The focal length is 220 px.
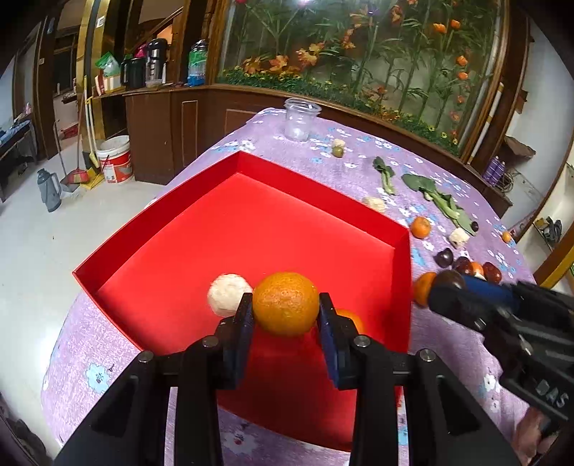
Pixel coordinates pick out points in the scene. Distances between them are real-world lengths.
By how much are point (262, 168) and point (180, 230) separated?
0.128 m

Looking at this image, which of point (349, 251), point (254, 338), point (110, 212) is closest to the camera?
point (254, 338)

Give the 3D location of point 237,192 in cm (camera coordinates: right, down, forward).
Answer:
(-5.7, -5.8, 25.0)

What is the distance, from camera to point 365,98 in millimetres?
1081

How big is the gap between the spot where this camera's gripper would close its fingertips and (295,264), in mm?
71

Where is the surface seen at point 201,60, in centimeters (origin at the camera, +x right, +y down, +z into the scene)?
(-51.2, -109.1, 91.8)

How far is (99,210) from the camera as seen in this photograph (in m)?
1.146

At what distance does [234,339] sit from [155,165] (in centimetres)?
164.9

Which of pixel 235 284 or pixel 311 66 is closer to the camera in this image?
pixel 235 284

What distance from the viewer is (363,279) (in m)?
0.207

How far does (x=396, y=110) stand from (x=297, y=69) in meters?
0.659

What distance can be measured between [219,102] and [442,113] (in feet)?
4.877

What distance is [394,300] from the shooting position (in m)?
0.188

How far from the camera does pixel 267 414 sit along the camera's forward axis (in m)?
0.109

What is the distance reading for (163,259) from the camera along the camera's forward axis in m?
0.166

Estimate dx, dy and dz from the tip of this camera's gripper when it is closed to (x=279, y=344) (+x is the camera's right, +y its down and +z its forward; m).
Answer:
(-0.005, 0.039, 0.015)

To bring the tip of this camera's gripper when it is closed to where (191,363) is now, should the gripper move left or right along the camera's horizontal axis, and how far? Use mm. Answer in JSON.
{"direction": "left", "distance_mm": 33}

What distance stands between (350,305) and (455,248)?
0.256 m

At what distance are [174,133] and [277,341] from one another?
1.471m

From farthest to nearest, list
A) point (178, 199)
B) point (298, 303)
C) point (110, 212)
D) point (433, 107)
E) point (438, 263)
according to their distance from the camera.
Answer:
point (110, 212) > point (433, 107) > point (438, 263) > point (178, 199) > point (298, 303)

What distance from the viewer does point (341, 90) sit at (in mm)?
1084

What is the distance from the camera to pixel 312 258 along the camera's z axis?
21.0 centimetres

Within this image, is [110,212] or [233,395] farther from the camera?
[110,212]

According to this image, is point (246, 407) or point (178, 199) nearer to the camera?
point (246, 407)

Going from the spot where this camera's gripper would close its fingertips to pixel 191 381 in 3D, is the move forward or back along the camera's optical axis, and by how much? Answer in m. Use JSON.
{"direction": "back", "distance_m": 0.076}

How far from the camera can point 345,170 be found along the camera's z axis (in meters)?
0.383

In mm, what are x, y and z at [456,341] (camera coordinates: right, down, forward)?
(187, 111, 171)
